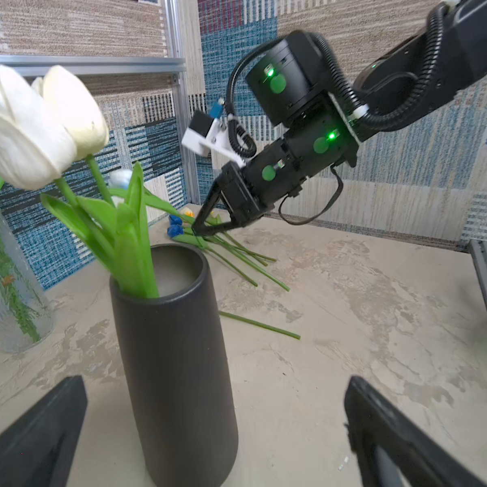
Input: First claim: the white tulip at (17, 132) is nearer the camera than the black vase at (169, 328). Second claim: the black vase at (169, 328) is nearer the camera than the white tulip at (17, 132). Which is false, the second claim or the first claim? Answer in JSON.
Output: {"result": "the second claim"}
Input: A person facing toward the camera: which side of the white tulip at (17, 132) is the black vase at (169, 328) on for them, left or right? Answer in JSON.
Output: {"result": "left"}
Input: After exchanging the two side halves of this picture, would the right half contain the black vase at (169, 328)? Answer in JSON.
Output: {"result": "yes"}
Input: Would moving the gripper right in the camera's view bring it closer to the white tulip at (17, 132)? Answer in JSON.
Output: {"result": "no"}
